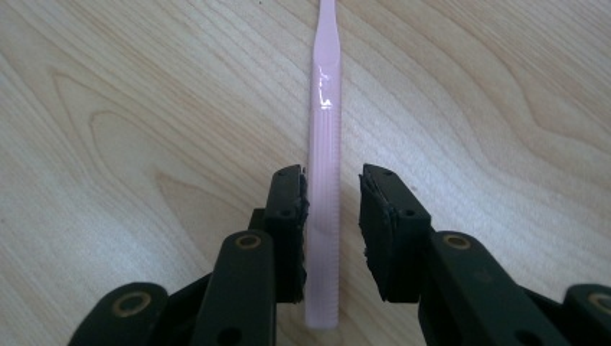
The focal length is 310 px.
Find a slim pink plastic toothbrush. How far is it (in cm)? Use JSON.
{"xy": [324, 121], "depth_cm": 13.1}
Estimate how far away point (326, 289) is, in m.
0.12
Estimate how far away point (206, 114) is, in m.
0.14
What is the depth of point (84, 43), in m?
0.14
